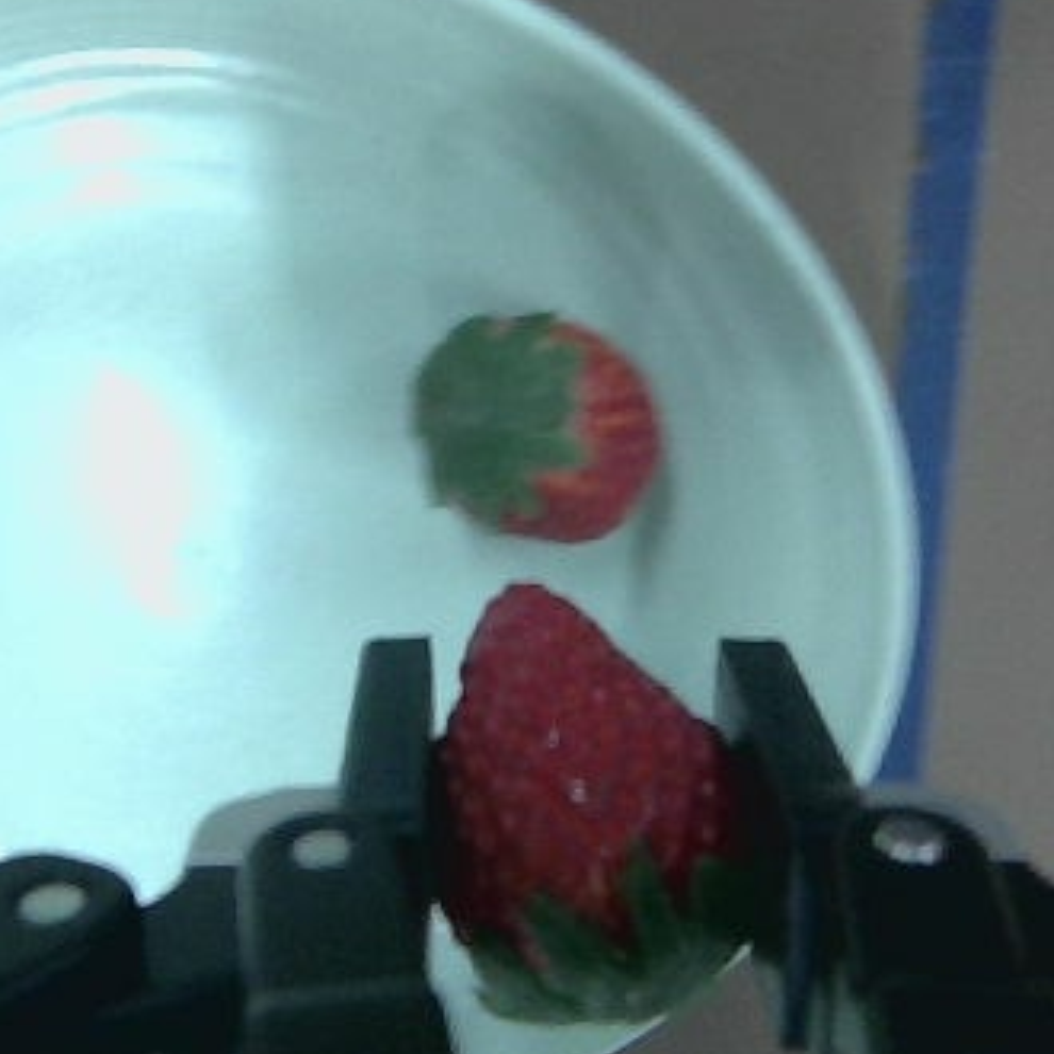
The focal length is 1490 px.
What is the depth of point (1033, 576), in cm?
23.6
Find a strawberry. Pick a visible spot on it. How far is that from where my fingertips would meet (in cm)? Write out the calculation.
Where the fingertips would meet: pixel (580, 717), depth ≈ 15.9 cm
Strawberry: pixel (534, 410), depth ≈ 18.6 cm
Forward = object depth − fingertip depth = 18.6 − 15.9 = 2.7 cm
Right of the fingertips ≈ -0.4 cm
Down from the fingertips ≈ -3.2 cm
Distance = √(forward² + right² + down²) = √(2.7² + (-0.4)² + (-3.2)²) = 4.2 cm
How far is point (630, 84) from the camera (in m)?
0.179
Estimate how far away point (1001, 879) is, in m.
0.105
